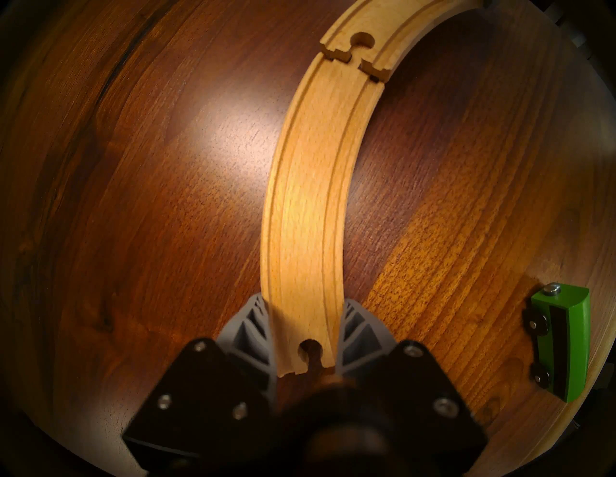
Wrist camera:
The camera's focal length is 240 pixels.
[request] Estimate the camera's range to the spot at pixel 161,91.
[reply] 5.0 inches
[request] Please tell me the depth of the spot at pixel 281,372 as seen from the camera.
[reply] 4.8 inches
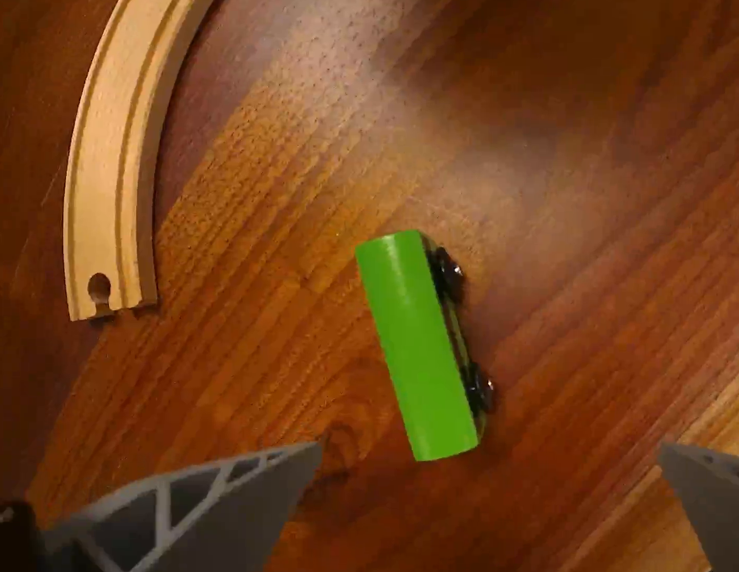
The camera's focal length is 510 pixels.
[request] Estimate the camera's range to the green train located at 416,345.
[reply] 6.1 inches
[request] Please tell me the depth of the spot at pixel 613,446 as seen from the camera.
[reply] 6.7 inches
